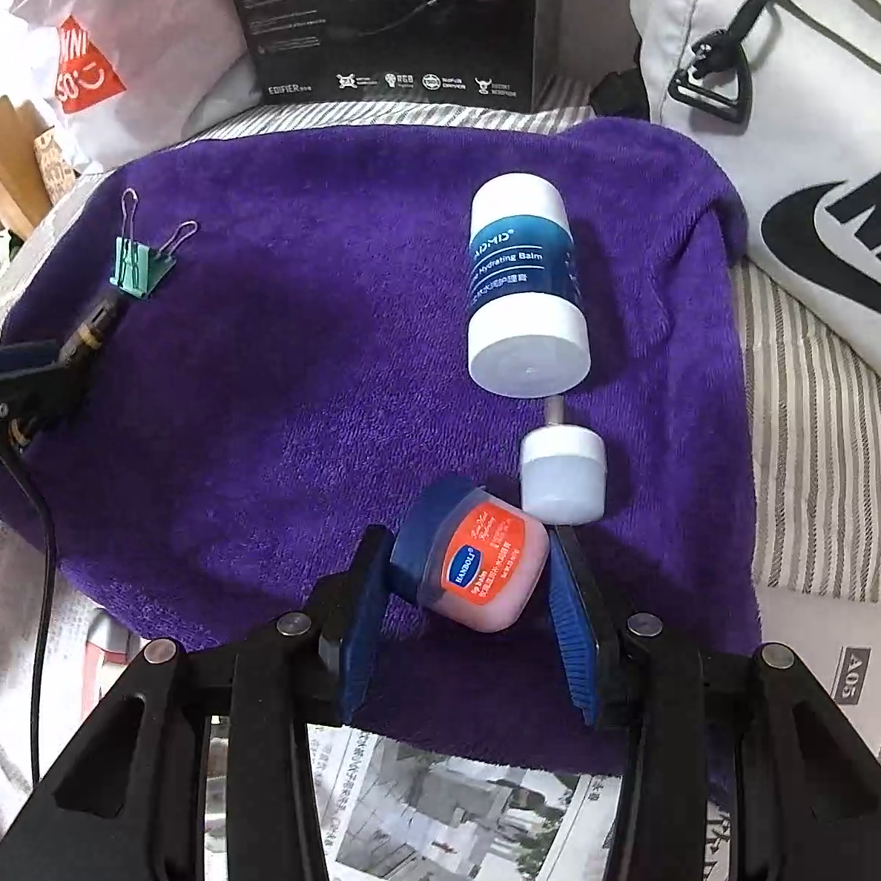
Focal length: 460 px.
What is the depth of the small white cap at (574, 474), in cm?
12.3
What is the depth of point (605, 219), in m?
0.167
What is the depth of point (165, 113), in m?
0.227
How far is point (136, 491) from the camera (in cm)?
13.8
